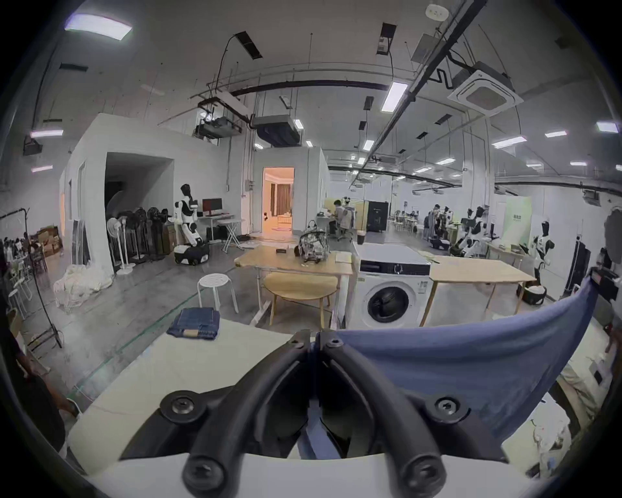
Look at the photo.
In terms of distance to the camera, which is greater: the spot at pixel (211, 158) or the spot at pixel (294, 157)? Of the spot at pixel (211, 158) and the spot at pixel (294, 157), the one with the larger depth is the spot at pixel (294, 157).
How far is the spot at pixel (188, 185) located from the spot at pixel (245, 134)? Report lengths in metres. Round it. Between the spot at pixel (188, 185) and the spot at pixel (245, 134), the distance is 3.3 m.
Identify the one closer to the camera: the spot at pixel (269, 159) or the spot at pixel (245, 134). Between the spot at pixel (269, 159) and the spot at pixel (245, 134), the lens is nearest to the spot at pixel (245, 134).
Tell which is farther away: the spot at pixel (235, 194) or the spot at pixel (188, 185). Comparing how far the spot at pixel (235, 194) and the spot at pixel (188, 185) are from the camera, the farther is the spot at pixel (235, 194).
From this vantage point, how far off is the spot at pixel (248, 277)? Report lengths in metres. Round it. From where the picture was taken, the spot at pixel (248, 277) is about 2.9 m away.
